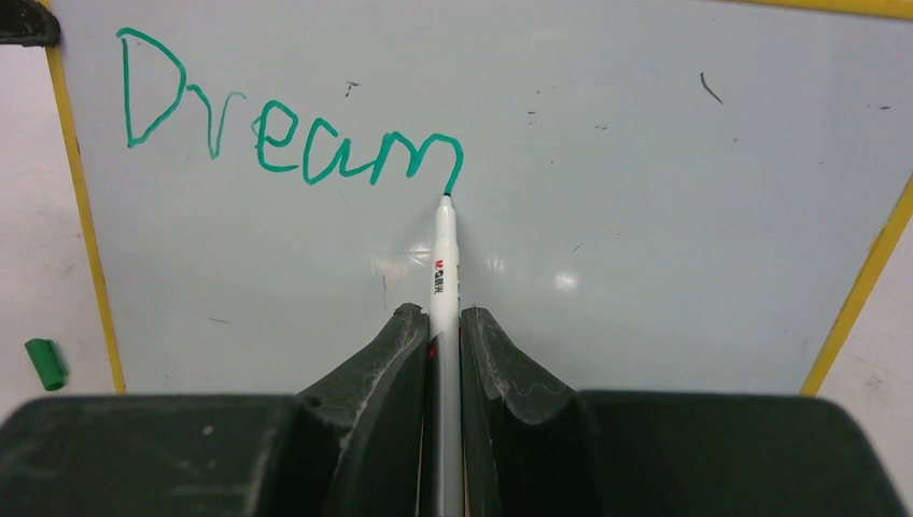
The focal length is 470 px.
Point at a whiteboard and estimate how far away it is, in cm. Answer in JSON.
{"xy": [673, 207], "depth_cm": 18.1}
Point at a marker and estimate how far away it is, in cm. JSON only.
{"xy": [441, 438], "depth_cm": 10.8}
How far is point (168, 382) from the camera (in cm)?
26.1
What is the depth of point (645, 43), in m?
0.162
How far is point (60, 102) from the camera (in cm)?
20.9
